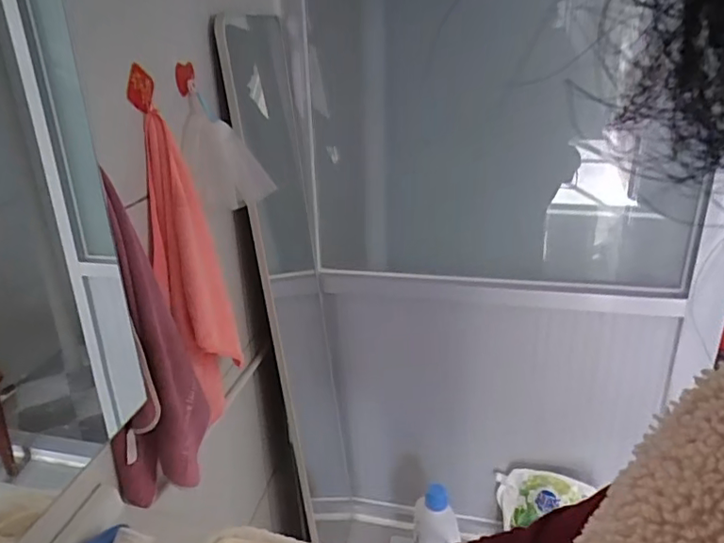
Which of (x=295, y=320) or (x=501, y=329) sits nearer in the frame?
(x=501, y=329)

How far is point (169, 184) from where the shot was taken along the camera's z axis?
0.834 meters

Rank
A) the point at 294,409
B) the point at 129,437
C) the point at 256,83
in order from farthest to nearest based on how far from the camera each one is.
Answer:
1. the point at 256,83
2. the point at 294,409
3. the point at 129,437

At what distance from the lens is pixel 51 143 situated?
4.994 feet

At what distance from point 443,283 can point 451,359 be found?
0.900ft

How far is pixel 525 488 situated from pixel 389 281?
71.5 cm

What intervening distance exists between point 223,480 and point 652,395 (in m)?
1.085

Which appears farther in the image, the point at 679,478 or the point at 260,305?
the point at 260,305

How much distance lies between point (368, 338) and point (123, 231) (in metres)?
1.086

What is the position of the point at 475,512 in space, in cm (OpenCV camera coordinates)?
(34.7, 74.4, 178.7)

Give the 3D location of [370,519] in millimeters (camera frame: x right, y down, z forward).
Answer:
(24, 807, 1851)

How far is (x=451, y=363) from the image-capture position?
5.378ft

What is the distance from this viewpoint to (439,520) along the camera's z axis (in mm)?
1539

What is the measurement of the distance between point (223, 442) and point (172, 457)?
0.474 m

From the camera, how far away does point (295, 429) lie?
5.857 feet

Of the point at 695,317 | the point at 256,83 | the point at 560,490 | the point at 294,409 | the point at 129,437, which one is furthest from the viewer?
the point at 256,83

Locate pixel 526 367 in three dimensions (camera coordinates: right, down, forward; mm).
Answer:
(436, 256, 1556)

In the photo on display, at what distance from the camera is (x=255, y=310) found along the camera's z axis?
1174 millimetres

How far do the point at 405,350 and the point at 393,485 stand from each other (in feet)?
1.514

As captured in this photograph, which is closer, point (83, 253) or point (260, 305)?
point (260, 305)

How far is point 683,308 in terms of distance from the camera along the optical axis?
1370mm

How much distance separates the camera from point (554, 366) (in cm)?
153.1

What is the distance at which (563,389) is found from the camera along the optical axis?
1.558 meters
